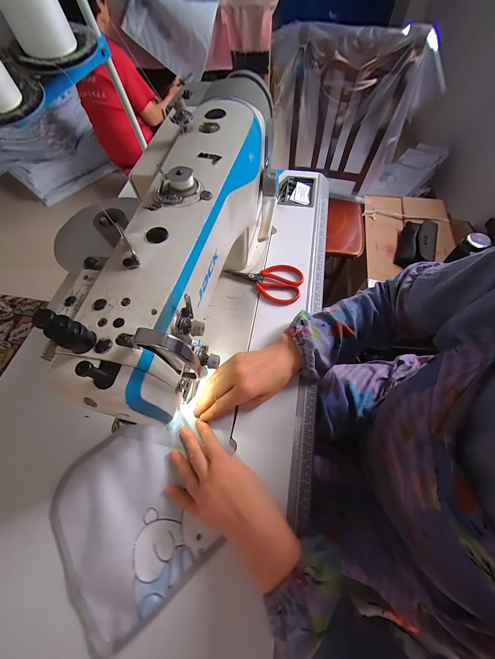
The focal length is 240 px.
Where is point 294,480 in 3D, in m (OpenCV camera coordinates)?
(0.064, 0.210, 0.327)

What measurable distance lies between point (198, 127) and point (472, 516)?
19.89 inches

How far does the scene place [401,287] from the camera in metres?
0.363

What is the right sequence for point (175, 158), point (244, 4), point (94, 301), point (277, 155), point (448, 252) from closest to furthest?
point (94, 301)
point (175, 158)
point (448, 252)
point (277, 155)
point (244, 4)

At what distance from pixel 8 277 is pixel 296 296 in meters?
1.840

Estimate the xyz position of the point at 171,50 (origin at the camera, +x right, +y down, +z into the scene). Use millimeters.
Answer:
(-498, -1821, 1539)

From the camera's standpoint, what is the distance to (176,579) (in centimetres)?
27.8

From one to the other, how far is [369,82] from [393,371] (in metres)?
0.937

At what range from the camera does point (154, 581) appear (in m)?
0.279

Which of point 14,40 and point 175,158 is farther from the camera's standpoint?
point 14,40

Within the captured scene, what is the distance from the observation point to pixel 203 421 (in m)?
0.355

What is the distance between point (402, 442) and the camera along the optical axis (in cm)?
30.2

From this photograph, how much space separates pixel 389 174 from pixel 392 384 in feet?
5.021

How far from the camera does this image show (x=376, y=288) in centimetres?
39.8

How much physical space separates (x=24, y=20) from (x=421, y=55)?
97.0 cm

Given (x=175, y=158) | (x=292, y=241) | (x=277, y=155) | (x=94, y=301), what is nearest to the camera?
(x=94, y=301)

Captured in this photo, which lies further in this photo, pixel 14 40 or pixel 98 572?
pixel 14 40

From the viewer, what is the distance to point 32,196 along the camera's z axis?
6.328ft

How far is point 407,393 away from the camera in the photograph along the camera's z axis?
0.313 metres

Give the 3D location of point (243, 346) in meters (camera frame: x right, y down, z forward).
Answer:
(-0.007, 0.031, 0.419)

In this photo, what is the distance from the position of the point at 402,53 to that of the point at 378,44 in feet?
0.260

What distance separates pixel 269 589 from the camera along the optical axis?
9.41 inches

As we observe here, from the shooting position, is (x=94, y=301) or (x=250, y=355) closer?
(x=94, y=301)
